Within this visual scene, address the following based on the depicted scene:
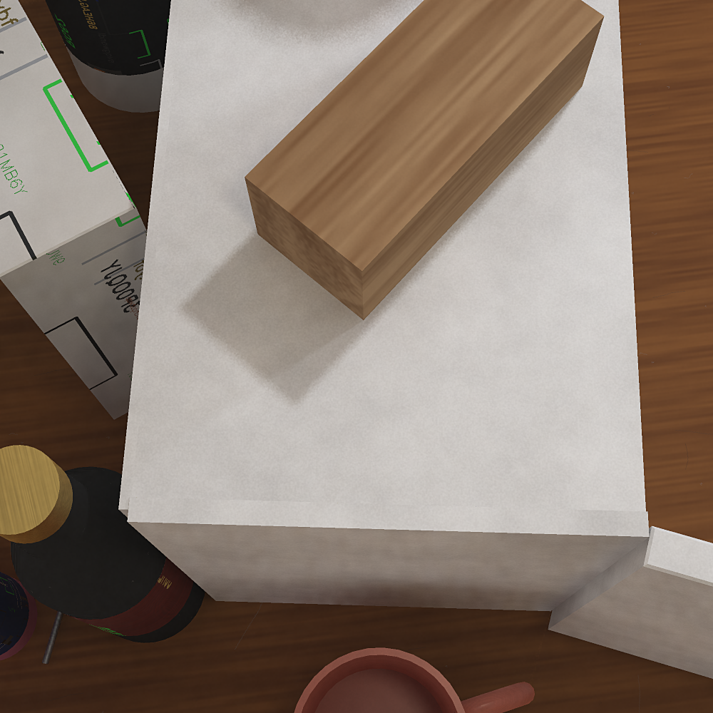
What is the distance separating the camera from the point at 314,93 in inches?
16.81

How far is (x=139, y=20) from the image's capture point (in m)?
0.596

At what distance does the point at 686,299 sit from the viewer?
0.632 m

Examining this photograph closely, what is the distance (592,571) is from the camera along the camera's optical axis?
0.443 meters

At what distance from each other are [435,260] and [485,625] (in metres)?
0.247

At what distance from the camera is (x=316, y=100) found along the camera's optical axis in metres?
0.426

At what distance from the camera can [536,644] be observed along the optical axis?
0.571 m

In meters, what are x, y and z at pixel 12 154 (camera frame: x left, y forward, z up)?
(0.137, 0.442, 0.080)

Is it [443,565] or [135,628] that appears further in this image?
[135,628]

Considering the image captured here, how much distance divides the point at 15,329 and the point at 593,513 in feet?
1.259

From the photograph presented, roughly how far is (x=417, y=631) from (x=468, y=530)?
0.723 feet

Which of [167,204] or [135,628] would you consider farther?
[135,628]

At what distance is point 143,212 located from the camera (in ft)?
2.149

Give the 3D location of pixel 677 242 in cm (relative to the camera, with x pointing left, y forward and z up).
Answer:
(-18.6, 64.3, 6.6)

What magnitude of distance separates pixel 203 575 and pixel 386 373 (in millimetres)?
158

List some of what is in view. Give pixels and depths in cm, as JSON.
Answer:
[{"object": "block", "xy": [417, 137], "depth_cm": 37.0}]

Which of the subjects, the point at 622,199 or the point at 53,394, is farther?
the point at 53,394

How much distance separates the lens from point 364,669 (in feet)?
1.841
